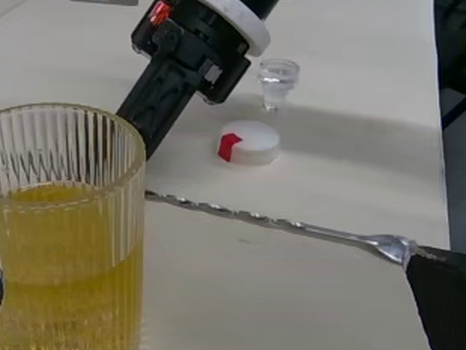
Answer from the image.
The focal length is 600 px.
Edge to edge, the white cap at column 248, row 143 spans 37 millimetres.
